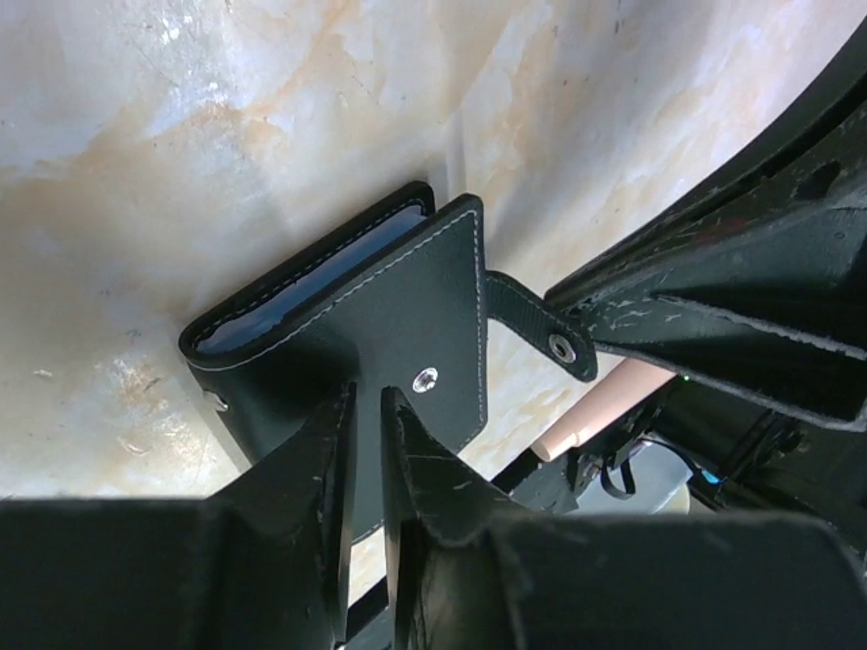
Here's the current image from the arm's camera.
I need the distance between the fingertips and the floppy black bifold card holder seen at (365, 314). 2.5 centimeters
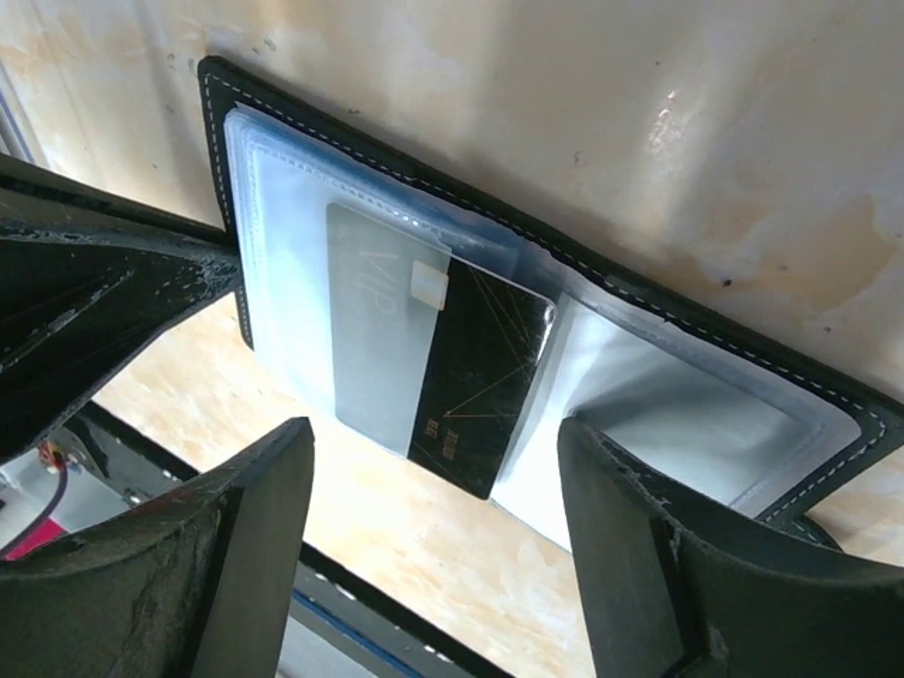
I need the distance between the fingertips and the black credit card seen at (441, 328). 2.6 centimeters
